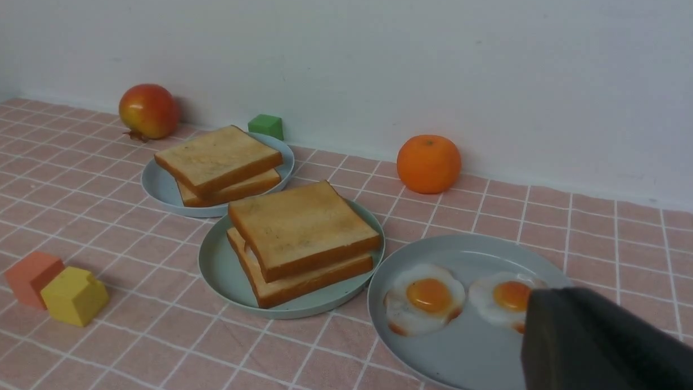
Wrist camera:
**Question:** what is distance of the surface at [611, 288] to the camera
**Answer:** 18.6 inches.

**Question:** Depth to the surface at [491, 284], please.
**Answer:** 18.6 inches.

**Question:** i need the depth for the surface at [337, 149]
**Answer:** 28.0 inches.

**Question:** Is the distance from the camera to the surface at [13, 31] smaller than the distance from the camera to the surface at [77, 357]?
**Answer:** Nope.

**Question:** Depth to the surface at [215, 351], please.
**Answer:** 17.0 inches.

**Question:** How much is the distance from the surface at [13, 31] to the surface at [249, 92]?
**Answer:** 17.1 inches.

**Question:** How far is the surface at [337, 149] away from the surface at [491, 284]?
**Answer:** 12.5 inches.

